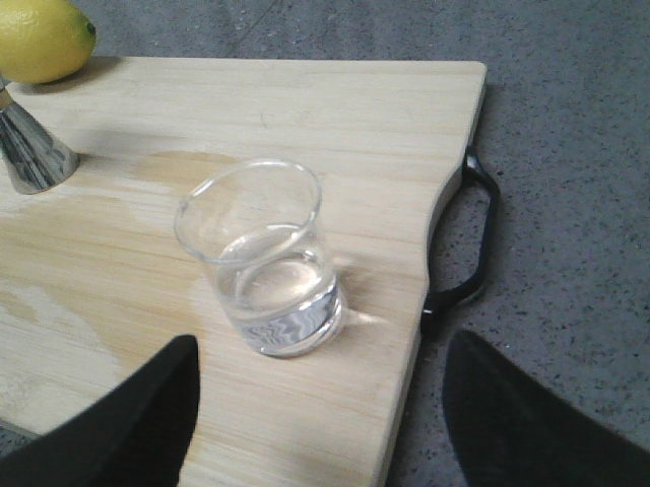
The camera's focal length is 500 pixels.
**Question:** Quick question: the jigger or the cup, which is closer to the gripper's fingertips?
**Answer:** cup

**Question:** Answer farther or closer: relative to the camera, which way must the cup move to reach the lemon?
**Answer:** farther

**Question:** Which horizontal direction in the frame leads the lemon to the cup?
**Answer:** right

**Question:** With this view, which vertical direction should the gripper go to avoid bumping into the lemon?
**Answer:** down

